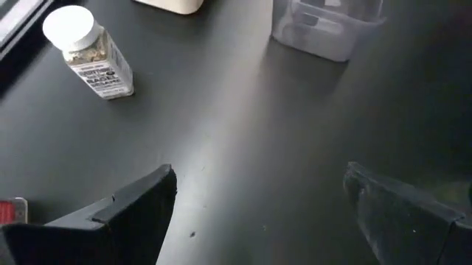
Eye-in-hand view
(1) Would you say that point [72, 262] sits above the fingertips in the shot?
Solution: no
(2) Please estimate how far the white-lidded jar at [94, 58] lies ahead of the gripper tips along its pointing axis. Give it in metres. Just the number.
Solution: 0.187
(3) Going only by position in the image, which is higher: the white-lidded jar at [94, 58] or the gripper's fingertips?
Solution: the white-lidded jar at [94, 58]
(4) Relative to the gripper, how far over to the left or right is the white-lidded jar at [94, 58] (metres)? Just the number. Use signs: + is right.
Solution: -0.175
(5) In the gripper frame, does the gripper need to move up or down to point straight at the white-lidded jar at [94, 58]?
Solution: up
